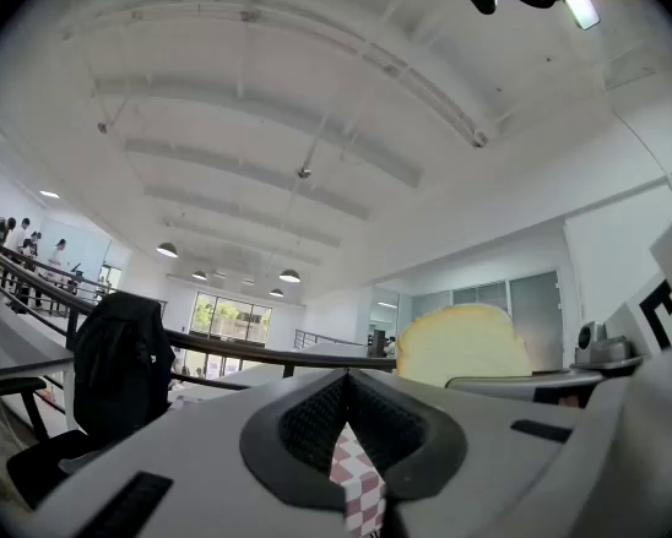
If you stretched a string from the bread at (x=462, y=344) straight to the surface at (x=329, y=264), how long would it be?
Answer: 5.14 m.
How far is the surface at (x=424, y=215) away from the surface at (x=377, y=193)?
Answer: 1.03 m.
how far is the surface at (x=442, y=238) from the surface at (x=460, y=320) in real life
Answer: 2.37 m.
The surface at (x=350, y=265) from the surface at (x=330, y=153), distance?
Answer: 2.37 m.
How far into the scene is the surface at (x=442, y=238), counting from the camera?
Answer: 2.11 m.
